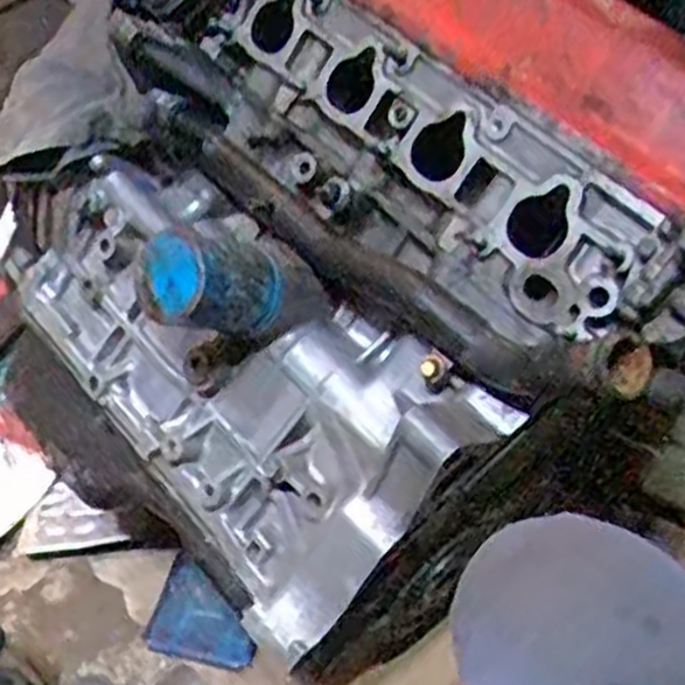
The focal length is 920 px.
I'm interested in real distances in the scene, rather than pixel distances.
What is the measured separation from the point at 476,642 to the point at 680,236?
0.247 m

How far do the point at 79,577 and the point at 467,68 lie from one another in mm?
621

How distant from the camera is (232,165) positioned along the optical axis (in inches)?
28.44

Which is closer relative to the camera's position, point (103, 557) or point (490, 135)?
point (490, 135)

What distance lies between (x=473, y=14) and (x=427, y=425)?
10.87 inches

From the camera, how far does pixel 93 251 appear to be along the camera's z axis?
770 millimetres

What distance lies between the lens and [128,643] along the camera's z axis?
86.2cm

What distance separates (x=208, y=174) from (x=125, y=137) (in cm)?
6.9

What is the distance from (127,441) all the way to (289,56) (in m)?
0.325

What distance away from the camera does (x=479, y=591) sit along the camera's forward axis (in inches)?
16.55

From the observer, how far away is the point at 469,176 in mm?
621

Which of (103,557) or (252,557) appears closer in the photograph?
(252,557)

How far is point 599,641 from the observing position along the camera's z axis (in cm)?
40.3

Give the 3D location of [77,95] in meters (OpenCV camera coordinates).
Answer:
(-0.204, -0.190, 0.715)

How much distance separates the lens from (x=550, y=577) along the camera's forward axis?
0.420m

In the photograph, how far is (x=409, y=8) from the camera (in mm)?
654

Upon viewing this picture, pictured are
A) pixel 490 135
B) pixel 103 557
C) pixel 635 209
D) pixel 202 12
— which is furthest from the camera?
pixel 103 557

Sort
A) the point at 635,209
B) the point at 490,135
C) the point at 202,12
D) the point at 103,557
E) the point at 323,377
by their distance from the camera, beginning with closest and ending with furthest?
the point at 635,209 → the point at 490,135 → the point at 323,377 → the point at 202,12 → the point at 103,557

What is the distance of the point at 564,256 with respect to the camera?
1.911 feet

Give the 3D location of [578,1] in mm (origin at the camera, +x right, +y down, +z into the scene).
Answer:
(152, -219, 603)

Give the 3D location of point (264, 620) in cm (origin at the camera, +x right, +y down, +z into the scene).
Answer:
(-5.2, 18.6, 60.4)

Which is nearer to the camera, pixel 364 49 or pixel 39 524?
pixel 364 49

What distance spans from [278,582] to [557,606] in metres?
0.270
